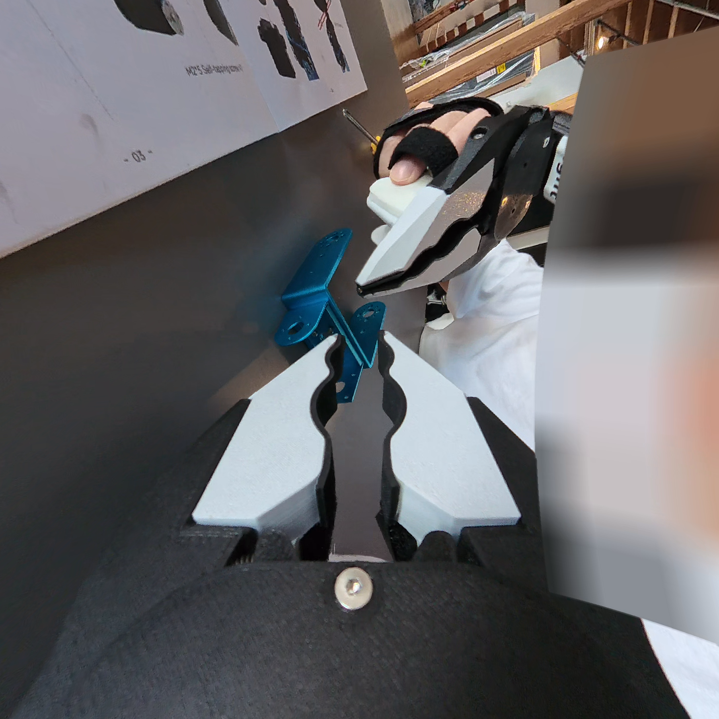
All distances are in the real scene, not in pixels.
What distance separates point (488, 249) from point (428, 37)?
6863mm

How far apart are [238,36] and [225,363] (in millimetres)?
152

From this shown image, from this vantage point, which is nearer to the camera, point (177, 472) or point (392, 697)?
point (392, 697)

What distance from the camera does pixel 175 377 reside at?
103mm

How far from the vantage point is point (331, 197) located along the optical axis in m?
0.219

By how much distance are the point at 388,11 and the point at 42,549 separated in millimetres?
6058

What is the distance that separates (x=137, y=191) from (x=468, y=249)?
0.185 m

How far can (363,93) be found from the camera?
1.005 feet

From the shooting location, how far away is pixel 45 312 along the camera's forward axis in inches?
3.03

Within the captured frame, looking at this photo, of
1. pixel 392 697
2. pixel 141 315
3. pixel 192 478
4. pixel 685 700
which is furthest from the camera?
pixel 685 700

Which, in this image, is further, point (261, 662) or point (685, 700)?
point (685, 700)

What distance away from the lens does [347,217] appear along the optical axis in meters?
0.238

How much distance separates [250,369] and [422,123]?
0.201 m

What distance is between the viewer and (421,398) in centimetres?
9.4

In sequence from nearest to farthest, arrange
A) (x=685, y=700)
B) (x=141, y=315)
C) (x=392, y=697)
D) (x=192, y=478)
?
1. (x=392, y=697)
2. (x=192, y=478)
3. (x=141, y=315)
4. (x=685, y=700)

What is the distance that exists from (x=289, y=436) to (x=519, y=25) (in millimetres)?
6045

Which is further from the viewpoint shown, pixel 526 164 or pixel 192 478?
pixel 526 164

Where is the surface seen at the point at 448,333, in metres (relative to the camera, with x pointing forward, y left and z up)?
(0.366, -0.103, 0.030)

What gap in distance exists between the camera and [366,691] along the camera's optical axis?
0.040 meters

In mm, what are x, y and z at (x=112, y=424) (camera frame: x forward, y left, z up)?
(86, 65, -17)

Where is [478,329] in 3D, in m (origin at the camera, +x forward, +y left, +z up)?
(0.360, -0.135, 0.034)

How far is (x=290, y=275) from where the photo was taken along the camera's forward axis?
16.6 cm

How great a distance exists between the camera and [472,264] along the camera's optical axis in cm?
23.6
